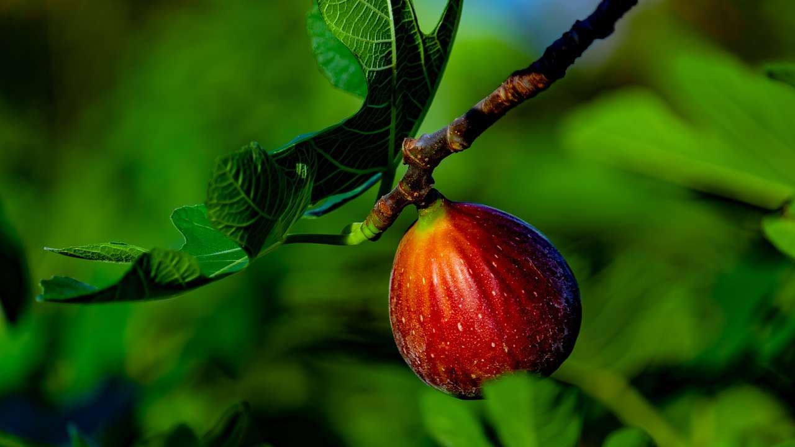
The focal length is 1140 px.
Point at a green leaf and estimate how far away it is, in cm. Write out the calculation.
Location: (161, 266)
Edge pixels: (38, 299), (235, 243)
Apparent size = sqrt((235 - 38)**2 + (299 - 243)**2) = 205 px
Real size ~ 4.6 cm
Depth = focal length * real size / apparent size = 1140 * 4.6 / 205 = 25.6 cm
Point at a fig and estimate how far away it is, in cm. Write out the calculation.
Location: (480, 298)
Edge pixels: (397, 248), (567, 354)
Apparent size = sqrt((567 - 397)**2 + (354 - 248)**2) = 200 px
Real size ~ 4.9 cm
Depth = focal length * real size / apparent size = 1140 * 4.9 / 200 = 27.9 cm
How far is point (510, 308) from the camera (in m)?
0.269
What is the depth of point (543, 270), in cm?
27.5
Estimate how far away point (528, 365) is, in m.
0.272
